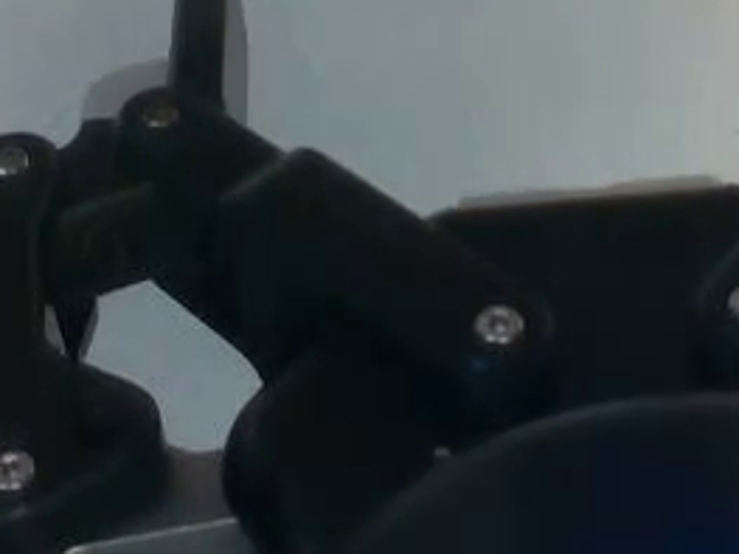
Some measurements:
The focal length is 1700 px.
Pixel [110, 490] lies at roughly 14.8 cm from the camera.
Pixel [307, 142] appears at a camera distance of 40.7 cm.
The camera depth at pixel [726, 532] is 11.4 cm.
Between pixel [540, 49] and pixel [26, 442], the one more in the foreground is pixel [26, 442].
